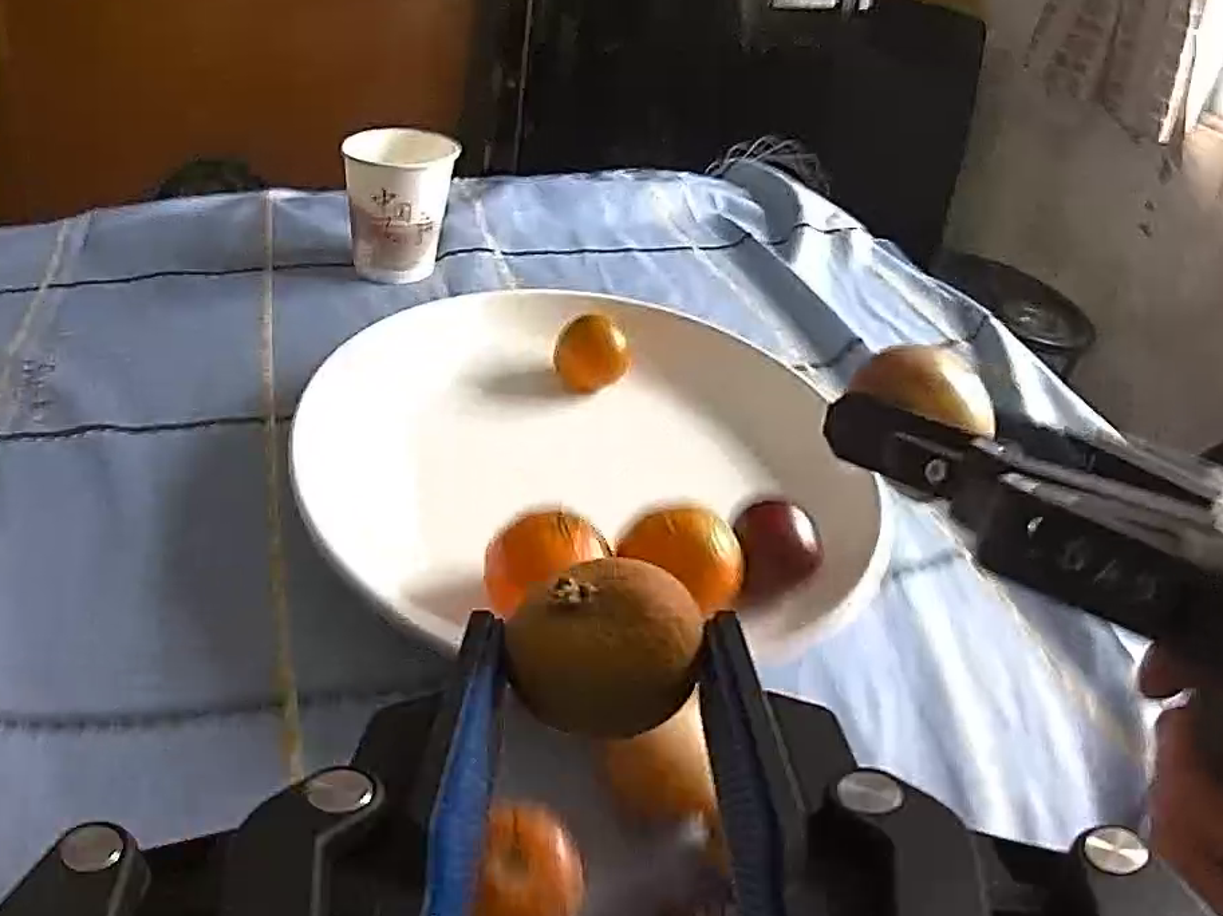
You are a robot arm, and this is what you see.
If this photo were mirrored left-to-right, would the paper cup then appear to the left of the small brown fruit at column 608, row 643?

No.

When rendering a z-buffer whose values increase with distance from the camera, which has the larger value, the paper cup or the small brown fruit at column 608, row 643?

The paper cup.

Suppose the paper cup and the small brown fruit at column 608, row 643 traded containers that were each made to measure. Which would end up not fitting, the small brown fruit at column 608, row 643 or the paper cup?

The paper cup.

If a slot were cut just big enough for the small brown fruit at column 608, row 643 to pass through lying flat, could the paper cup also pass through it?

No.

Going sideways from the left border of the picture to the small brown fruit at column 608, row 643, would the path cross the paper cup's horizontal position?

Yes.

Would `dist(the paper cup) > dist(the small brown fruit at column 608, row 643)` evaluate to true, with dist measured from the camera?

Yes.

